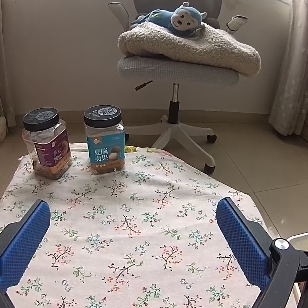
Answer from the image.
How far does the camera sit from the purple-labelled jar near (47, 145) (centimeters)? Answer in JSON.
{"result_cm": 46.0}
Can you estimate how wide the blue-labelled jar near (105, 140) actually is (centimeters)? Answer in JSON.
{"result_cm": 9.2}
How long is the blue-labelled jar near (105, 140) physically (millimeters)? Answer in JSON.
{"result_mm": 175}
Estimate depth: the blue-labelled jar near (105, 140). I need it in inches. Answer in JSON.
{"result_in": 19.3}
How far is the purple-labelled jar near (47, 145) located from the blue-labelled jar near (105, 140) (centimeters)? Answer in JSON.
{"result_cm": 14.0}
